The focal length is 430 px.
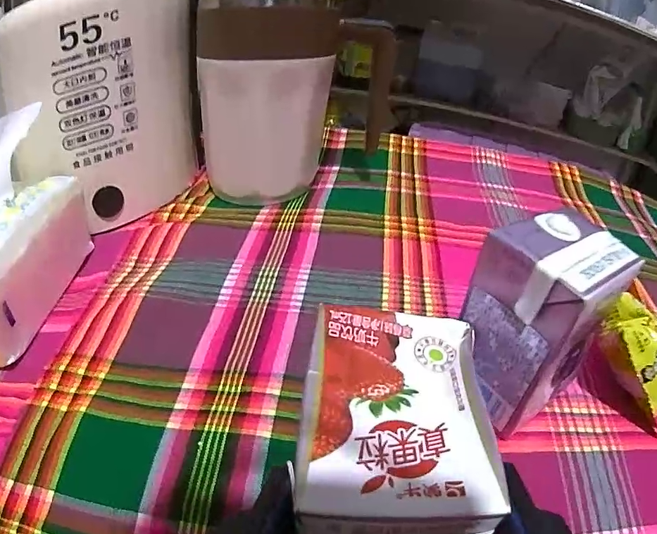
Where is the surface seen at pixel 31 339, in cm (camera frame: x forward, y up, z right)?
(17.3, -2.5, -14.5)

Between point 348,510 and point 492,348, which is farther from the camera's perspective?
point 492,348

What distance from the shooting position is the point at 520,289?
11.5 centimetres

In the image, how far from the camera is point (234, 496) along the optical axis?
121 mm

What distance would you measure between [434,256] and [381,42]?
13.7 cm

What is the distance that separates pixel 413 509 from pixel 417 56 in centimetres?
112.1

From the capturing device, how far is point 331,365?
0.385 ft

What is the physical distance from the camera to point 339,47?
9.49 inches

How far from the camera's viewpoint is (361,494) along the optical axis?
85mm

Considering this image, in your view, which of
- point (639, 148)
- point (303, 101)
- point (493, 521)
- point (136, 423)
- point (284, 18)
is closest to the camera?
point (493, 521)

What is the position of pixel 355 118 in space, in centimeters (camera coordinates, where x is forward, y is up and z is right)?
(117.3, 42.2, 6.3)

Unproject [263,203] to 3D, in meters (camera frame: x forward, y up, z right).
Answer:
(0.272, 0.041, -0.041)

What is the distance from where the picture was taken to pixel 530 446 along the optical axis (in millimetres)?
136

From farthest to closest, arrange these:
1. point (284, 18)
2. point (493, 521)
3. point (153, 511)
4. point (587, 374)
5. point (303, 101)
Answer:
point (303, 101) → point (284, 18) → point (587, 374) → point (153, 511) → point (493, 521)

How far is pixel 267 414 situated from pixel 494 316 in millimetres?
85

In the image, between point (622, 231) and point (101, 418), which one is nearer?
point (101, 418)

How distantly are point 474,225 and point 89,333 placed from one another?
0.23 metres

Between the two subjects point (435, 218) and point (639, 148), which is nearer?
point (435, 218)

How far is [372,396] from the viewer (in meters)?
0.11

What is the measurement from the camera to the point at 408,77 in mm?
1050

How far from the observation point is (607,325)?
0.499 ft

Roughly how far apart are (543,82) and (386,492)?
3.708ft

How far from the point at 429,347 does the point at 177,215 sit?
0.19 meters
